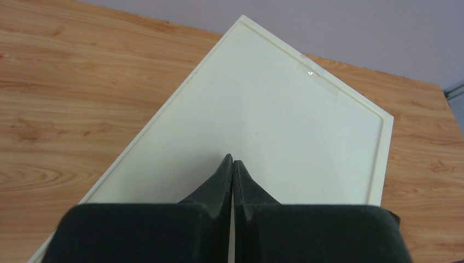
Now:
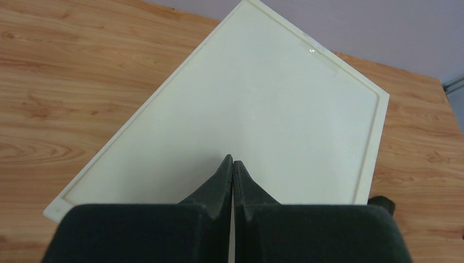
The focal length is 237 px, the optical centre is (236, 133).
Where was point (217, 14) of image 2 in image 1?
[213, 26]
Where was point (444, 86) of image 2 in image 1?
[445, 92]
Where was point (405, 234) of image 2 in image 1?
[411, 249]
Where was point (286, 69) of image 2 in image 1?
[283, 96]
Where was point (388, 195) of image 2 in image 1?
[392, 208]
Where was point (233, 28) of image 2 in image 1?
[226, 53]
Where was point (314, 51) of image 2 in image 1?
[313, 73]
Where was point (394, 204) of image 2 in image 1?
[399, 218]
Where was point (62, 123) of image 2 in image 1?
[52, 145]
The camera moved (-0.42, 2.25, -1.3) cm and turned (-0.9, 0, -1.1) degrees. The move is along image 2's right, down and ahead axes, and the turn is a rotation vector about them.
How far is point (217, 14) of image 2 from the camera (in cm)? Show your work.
Match in image 1: (213, 26)
Lens distortion: small
Without the rotation = (213, 26) rotated by (0.9, 0, 1.1) degrees = (215, 21)
Disparity in y = 21 - 14 = 7 px, too small to triangulate
Estimated depth ≈ 51.8 cm
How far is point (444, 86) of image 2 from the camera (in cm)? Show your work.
Match in image 1: (445, 92)
Lens distortion: small
Without the rotation = (445, 92) rotated by (0.9, 0, 1.1) degrees = (446, 92)
Disparity in y = 92 - 86 = 6 px, too small to triangulate
Estimated depth ≈ 77.7 cm
